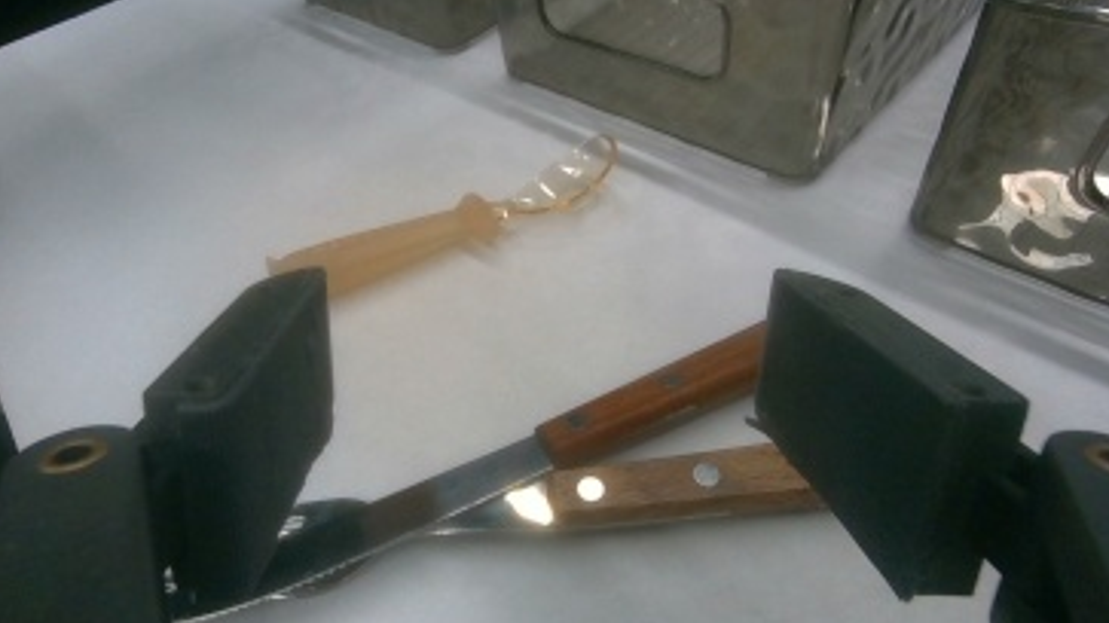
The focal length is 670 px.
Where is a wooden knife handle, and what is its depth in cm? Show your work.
Location: (698, 383)
Edges: (648, 374), (671, 423)
Size in the image = √((671 − 648)² + (423 − 374)²) = 54 px
Actual size ≈ 1.3 cm
Depth = focal length × actual size / size in the image = 670 × 1.3 / 54 = 16.1 cm
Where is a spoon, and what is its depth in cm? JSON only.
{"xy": [374, 255], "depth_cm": 23.2}
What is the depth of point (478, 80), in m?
0.32
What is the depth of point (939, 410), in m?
0.07
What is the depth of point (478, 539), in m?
0.16
